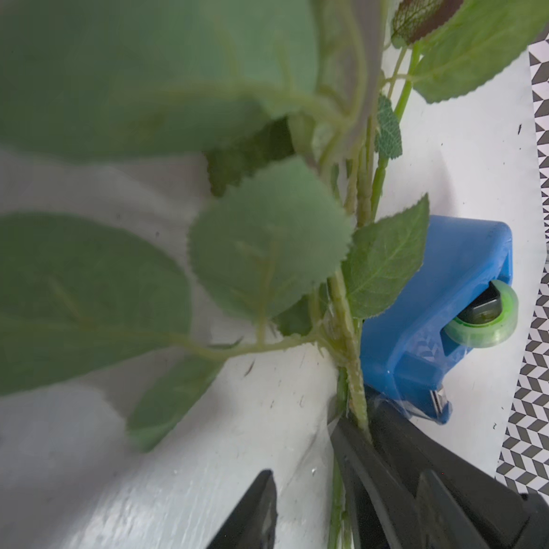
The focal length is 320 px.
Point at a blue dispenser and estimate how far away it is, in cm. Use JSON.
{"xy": [410, 352], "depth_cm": 15.4}
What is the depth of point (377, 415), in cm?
16.0
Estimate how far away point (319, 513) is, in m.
0.18
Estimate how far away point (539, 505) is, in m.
0.14
